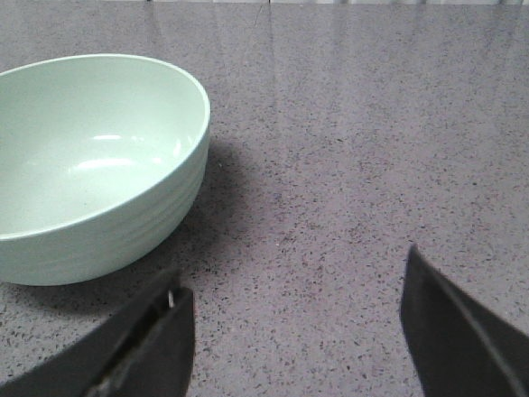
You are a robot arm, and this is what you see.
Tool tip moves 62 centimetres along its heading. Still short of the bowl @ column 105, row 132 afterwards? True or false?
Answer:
False
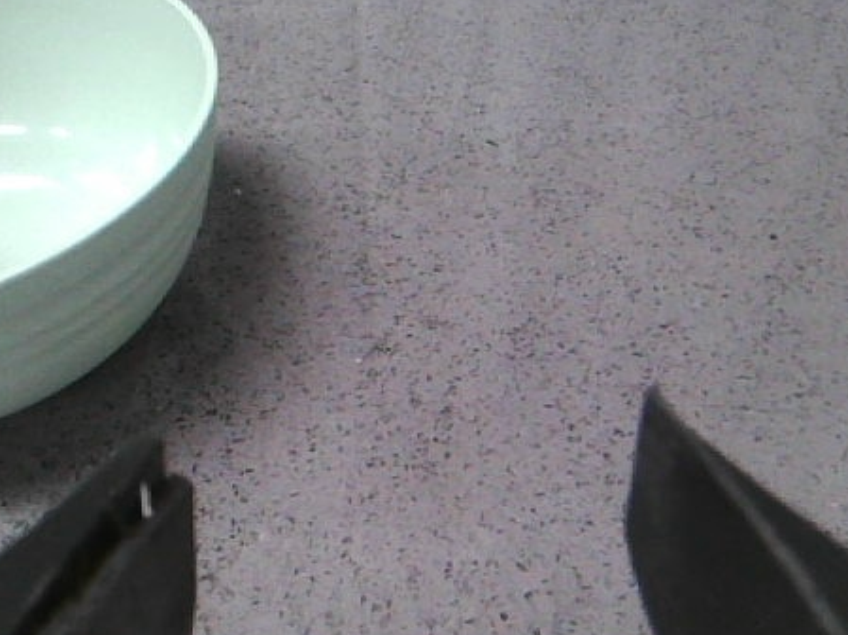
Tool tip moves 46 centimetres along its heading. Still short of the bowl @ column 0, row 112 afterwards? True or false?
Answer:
False
